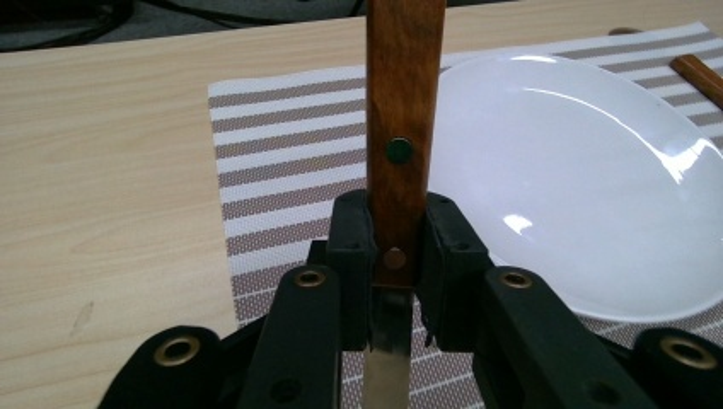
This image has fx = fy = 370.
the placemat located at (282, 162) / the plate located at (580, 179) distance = 18.8 cm
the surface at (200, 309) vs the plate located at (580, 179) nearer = The surface at (200, 309)
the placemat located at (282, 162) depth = 23.1 cm
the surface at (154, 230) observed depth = 20.1 cm
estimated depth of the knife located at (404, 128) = 8.2 cm
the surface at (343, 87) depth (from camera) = 27.2 cm
